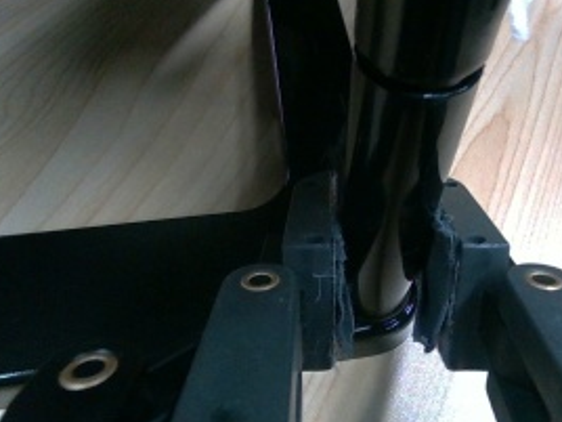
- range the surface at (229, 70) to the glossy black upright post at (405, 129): 4.9 inches
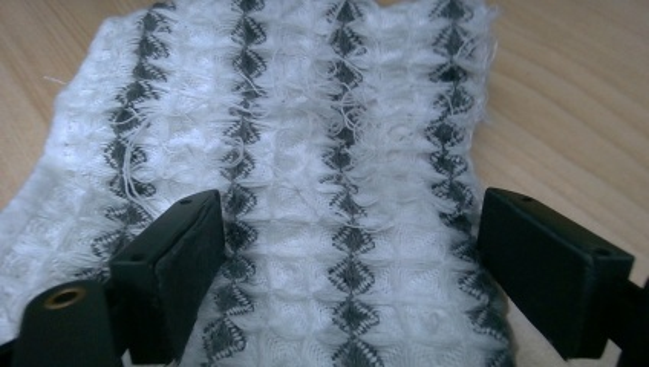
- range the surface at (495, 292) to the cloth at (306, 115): 2.9 inches
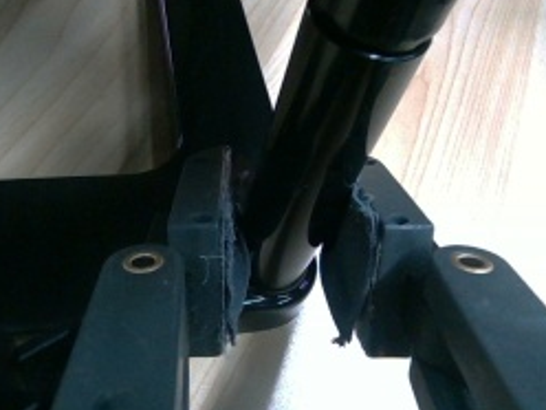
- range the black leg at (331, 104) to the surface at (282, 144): 0.5 inches
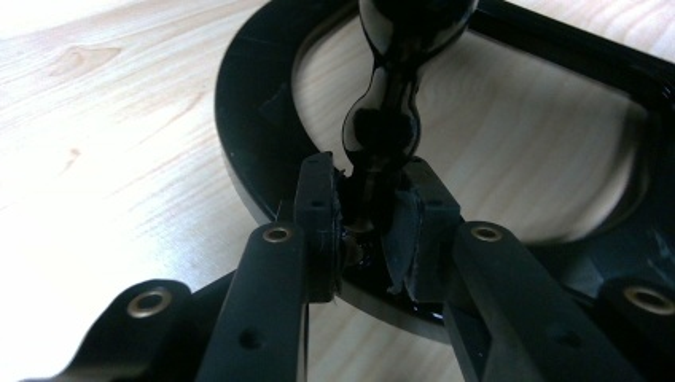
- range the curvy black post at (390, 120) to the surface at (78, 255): 5.2 inches
